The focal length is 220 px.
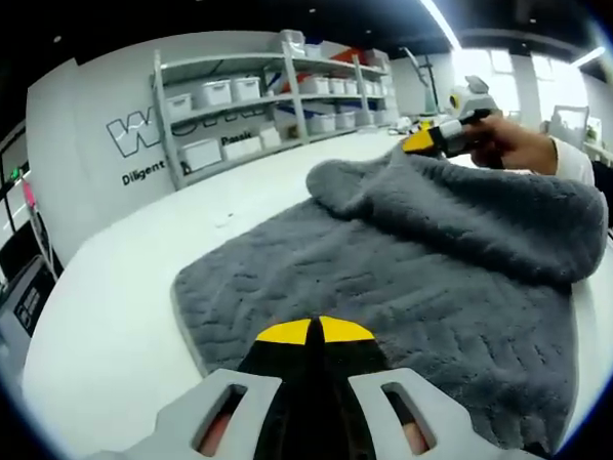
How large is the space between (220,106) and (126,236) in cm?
174.2

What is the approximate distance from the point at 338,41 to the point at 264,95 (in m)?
2.43

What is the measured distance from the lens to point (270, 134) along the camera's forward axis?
2443 mm

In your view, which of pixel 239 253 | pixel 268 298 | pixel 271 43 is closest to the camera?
pixel 268 298

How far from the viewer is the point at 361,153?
2.102 ft

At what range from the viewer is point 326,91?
2.59 m

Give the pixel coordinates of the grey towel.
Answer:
(410, 285)

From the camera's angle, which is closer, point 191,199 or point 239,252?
point 239,252

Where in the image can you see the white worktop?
(132, 305)

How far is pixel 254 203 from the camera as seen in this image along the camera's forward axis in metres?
0.38

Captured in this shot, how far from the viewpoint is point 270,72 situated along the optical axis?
2.51 meters

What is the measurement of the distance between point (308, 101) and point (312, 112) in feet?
0.63

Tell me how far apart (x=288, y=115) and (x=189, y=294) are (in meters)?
3.24

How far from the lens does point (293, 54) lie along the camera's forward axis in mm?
2092

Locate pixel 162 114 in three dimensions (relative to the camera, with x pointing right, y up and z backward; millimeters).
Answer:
(-1223, 960, -1343)

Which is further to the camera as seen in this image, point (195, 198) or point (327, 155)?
point (327, 155)

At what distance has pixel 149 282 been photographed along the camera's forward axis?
0.703ft

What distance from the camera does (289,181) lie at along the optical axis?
47.4 centimetres

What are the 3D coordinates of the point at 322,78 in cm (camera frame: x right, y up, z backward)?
(21.2, 210.3, -249.2)
